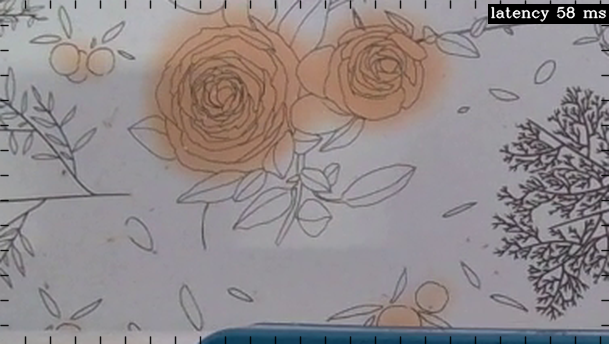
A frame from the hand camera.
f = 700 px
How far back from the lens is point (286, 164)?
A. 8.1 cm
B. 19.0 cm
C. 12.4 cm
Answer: B
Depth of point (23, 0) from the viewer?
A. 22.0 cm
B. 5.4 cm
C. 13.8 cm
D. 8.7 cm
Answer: A
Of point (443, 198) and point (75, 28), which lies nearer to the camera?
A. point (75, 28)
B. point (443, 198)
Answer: B
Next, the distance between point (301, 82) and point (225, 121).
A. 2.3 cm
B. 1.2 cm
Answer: A
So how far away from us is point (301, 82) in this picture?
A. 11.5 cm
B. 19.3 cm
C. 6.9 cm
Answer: B
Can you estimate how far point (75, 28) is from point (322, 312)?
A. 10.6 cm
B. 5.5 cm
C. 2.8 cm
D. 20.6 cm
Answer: A
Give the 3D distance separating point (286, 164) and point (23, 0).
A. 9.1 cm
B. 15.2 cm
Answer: A
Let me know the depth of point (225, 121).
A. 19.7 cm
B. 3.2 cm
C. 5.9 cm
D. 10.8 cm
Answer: A
